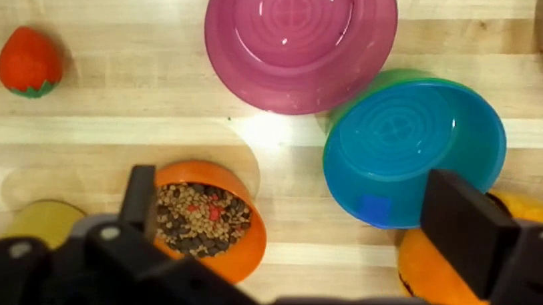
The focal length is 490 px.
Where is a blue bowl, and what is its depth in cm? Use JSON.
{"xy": [394, 128], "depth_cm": 38.3}
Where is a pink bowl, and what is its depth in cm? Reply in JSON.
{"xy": [298, 19], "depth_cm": 34.6}
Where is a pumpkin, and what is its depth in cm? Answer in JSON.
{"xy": [431, 271], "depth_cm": 38.5}
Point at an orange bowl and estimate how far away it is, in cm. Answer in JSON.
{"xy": [240, 248], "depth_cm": 43.1}
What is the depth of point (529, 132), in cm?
38.5
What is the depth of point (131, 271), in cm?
9.8
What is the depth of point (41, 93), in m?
0.356
